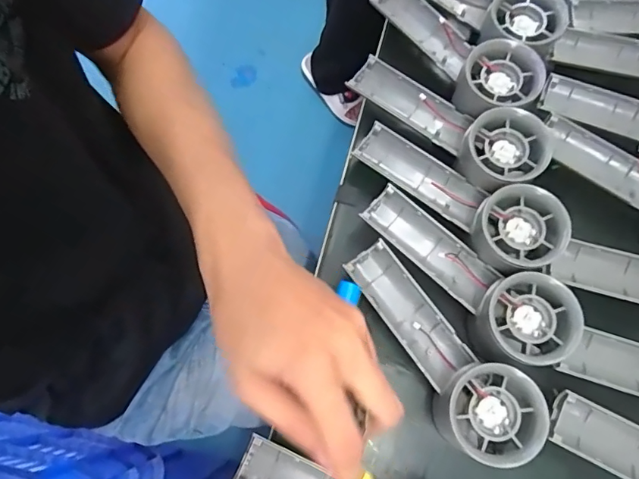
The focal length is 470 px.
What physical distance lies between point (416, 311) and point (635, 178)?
19.5 cm

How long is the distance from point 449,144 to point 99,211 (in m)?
0.282

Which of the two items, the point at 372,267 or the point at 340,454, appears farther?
the point at 372,267

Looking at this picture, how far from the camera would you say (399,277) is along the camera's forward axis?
0.332 metres

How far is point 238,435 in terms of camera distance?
0.936m

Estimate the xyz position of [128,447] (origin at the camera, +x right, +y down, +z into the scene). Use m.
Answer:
(-0.257, 0.280, 0.635)

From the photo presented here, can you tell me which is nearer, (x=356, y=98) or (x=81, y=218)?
(x=81, y=218)

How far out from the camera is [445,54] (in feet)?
1.281

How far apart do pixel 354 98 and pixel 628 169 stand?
0.816 metres

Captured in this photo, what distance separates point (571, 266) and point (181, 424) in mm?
421

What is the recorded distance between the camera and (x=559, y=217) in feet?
1.029

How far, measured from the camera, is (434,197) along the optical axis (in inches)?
13.73

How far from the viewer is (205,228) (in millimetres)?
279

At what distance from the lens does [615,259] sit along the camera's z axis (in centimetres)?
33.4

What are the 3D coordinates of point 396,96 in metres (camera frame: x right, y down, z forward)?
(0.062, -0.115, 0.378)

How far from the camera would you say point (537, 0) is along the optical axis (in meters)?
0.364

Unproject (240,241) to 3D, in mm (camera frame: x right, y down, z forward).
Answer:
(-46, 1, 277)

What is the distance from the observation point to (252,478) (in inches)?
11.65

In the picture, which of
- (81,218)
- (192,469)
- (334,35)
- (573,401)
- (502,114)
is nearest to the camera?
(573,401)

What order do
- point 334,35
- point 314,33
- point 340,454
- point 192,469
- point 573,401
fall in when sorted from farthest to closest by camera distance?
point 314,33 > point 334,35 > point 192,469 > point 573,401 > point 340,454

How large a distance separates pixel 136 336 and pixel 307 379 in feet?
0.955

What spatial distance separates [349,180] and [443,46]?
138 mm

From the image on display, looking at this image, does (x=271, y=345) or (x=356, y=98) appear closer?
(x=271, y=345)
